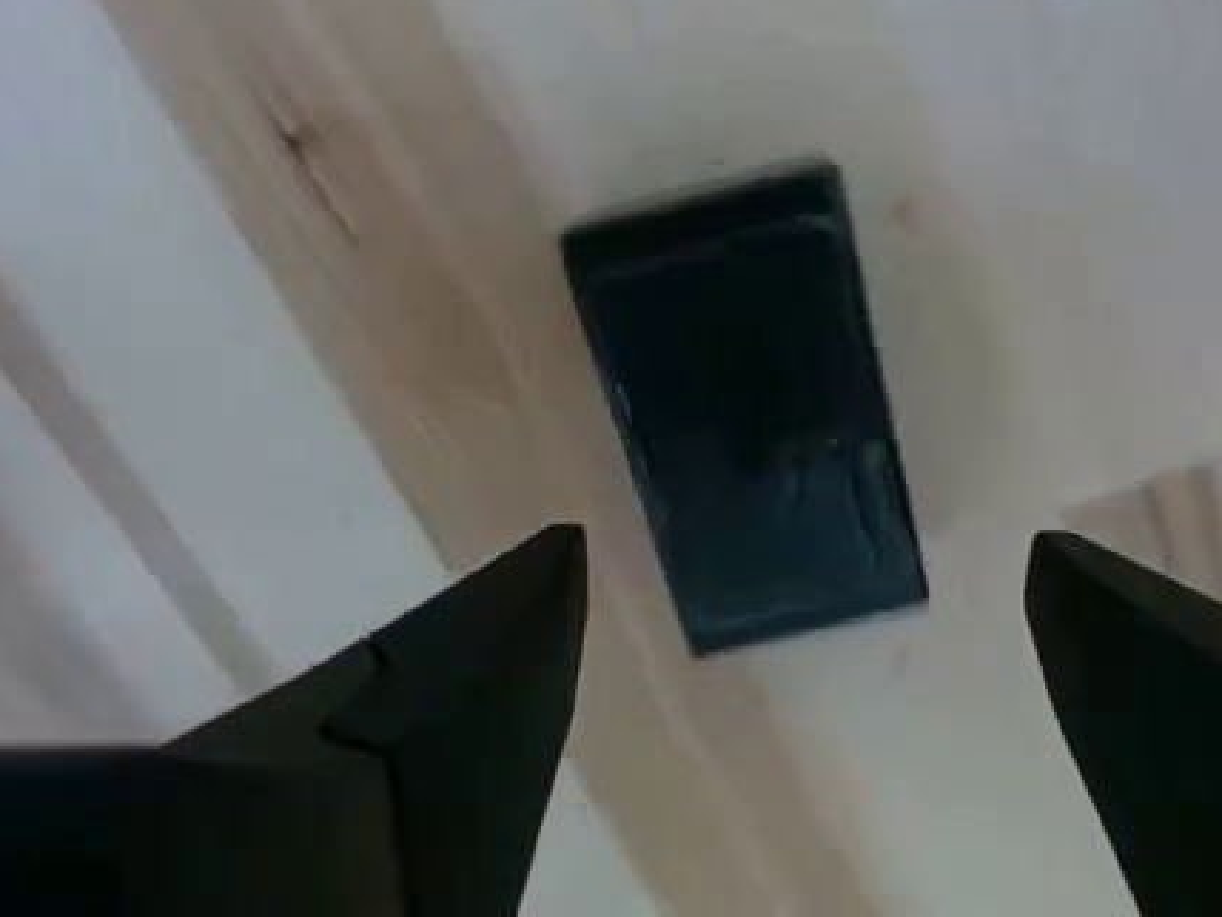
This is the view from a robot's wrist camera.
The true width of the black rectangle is 1.3 inches.
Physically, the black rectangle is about 2.4 inches in length.
